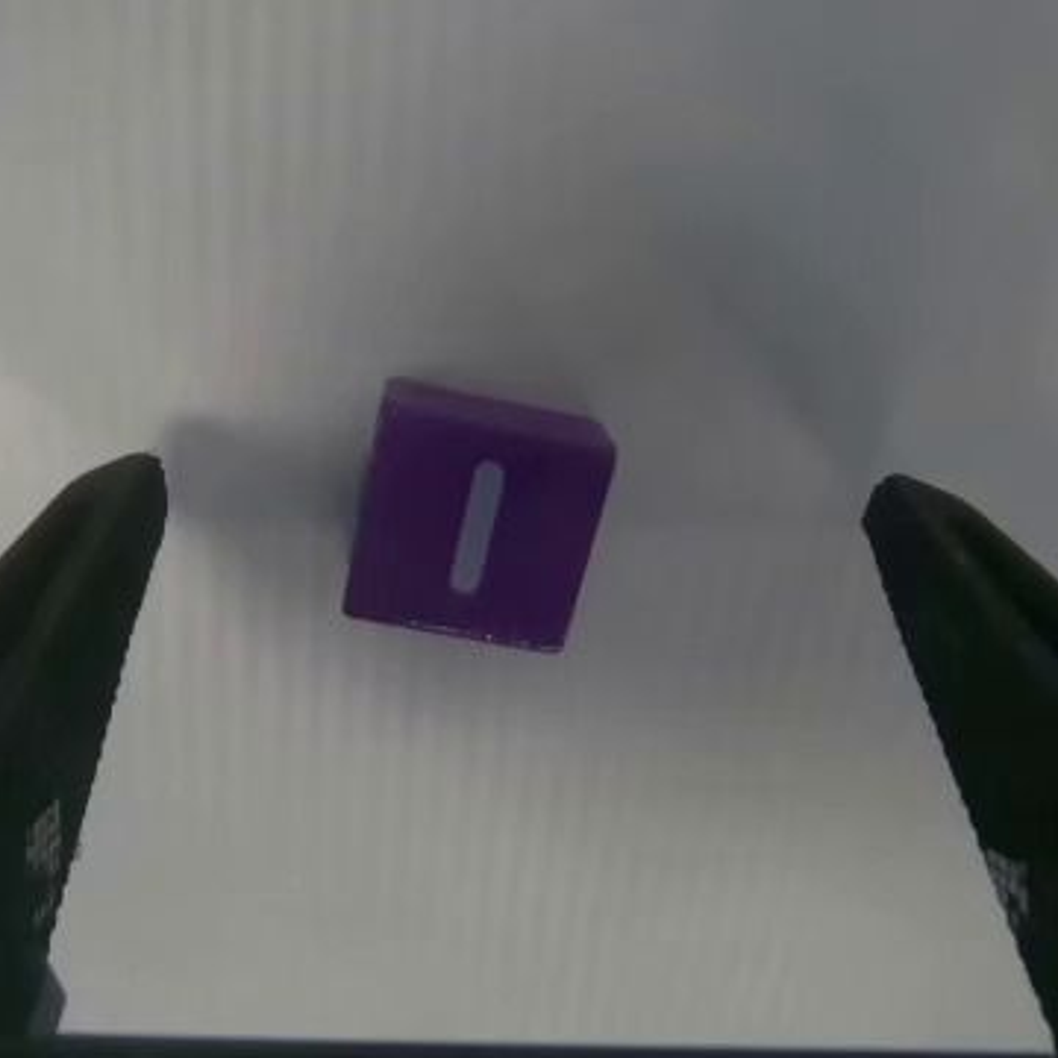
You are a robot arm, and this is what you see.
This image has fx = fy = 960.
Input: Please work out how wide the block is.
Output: Roughly 29 mm.
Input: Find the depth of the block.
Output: Roughly 116 mm.
